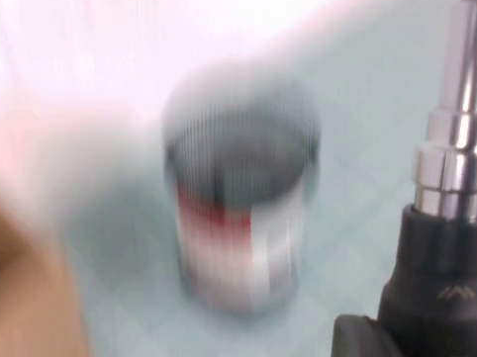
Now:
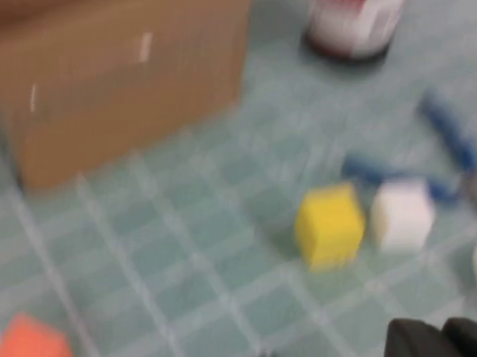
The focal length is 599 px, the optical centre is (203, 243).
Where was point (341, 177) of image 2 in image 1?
out of view
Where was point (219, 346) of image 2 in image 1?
out of view
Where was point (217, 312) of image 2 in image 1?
out of view
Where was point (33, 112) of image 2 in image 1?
out of view
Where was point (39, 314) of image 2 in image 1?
out of view
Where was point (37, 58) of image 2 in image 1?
out of view
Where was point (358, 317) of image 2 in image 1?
out of view
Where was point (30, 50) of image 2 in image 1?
out of view
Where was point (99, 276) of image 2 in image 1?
out of view
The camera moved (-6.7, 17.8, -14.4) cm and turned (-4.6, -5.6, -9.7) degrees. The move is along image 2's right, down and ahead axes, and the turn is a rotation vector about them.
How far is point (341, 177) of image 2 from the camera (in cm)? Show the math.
In image 1: out of view, so can't triangulate
Estimated depth ≈ 47.3 cm
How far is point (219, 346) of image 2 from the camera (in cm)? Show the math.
In image 1: out of view, so can't triangulate
Estimated depth ≈ 38.9 cm
